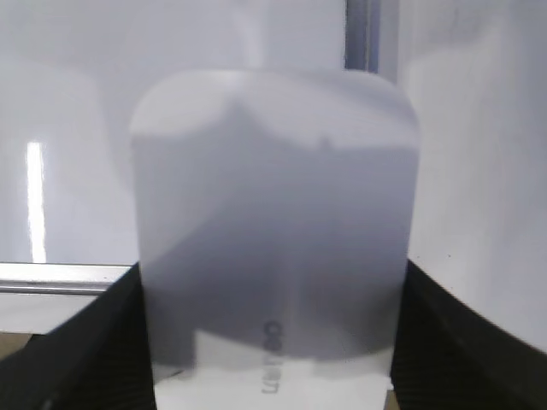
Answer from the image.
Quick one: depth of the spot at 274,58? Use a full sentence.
The z-distance from the camera to the spot at 274,58 is 23.7 centimeters.
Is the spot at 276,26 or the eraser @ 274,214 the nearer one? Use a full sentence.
In the comparison between the spot at 276,26 and the eraser @ 274,214, the closer to the camera is the eraser @ 274,214.
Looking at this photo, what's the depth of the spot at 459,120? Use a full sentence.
The camera is separated from the spot at 459,120 by 24.0 centimeters.
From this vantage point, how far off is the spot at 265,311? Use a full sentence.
Measured from the camera, the spot at 265,311 is 9.9 centimeters away.
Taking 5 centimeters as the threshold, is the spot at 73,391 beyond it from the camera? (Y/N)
Y
